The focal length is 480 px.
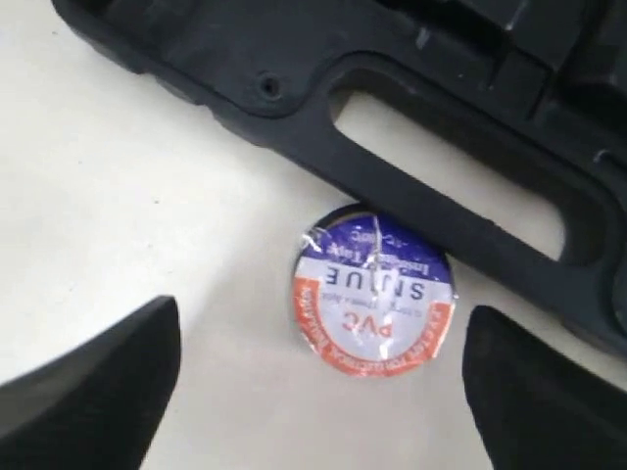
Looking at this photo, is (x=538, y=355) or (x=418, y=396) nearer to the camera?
(x=538, y=355)

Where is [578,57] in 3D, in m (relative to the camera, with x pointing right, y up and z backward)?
(0.088, 0.051, -0.161)

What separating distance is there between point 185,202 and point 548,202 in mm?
125

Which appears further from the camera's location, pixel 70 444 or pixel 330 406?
pixel 330 406

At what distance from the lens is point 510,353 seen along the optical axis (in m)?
0.091

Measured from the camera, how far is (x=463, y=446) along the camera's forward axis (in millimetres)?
161

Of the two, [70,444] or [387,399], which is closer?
[70,444]

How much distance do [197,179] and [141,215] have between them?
0.070 ft

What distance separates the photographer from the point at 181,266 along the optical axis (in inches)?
6.22

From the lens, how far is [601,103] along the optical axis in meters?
0.158

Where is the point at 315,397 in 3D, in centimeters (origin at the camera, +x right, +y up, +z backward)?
(0.1, -6.0, -15.8)

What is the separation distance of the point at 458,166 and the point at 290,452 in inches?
4.32

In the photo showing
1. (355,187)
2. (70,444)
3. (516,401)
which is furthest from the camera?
(355,187)

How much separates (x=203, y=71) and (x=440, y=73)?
7.2 cm

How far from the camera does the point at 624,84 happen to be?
15.1cm

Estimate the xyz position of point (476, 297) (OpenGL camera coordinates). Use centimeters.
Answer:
(5.6, -2.9, -16.6)

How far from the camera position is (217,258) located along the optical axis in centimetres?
16.0

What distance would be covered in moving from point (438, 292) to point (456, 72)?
7.1 cm

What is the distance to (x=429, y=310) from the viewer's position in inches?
5.96

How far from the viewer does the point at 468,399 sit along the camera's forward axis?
0.107 m

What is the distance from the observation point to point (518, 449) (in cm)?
8.3

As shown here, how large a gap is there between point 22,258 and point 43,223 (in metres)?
0.012

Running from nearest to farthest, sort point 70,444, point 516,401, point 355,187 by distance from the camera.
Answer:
point 70,444
point 516,401
point 355,187
